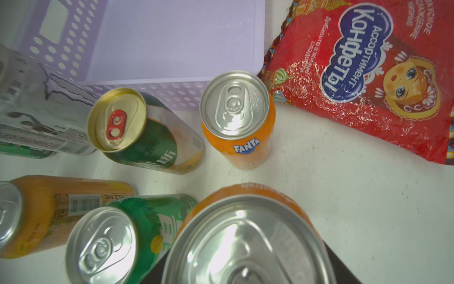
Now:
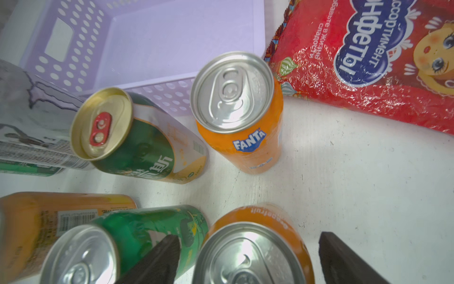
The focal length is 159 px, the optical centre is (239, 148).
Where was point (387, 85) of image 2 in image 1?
[361, 104]
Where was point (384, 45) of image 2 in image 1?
[362, 69]
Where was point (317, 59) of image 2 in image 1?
[307, 74]
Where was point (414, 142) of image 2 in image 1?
[378, 152]
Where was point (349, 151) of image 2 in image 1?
[326, 155]
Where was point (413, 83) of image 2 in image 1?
[381, 104]
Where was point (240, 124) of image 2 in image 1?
[240, 133]
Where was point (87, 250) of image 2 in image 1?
[108, 228]
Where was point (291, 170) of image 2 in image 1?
[277, 168]
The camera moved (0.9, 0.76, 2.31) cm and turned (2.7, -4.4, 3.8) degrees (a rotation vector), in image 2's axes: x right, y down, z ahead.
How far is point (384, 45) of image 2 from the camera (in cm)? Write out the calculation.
In image 1: (362, 69)
Lens distortion: small, but non-square pixels can throw off triangulation
Depth ≈ 16.4 cm
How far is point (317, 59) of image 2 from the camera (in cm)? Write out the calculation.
In image 1: (307, 74)
Lens distortion: small, but non-square pixels can throw off triangulation
Depth ≈ 18.1 cm
